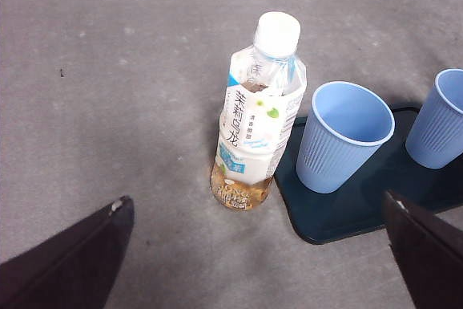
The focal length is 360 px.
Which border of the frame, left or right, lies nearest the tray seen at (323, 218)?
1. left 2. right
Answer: 2
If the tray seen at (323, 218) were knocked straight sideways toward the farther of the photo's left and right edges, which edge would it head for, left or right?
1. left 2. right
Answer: 1
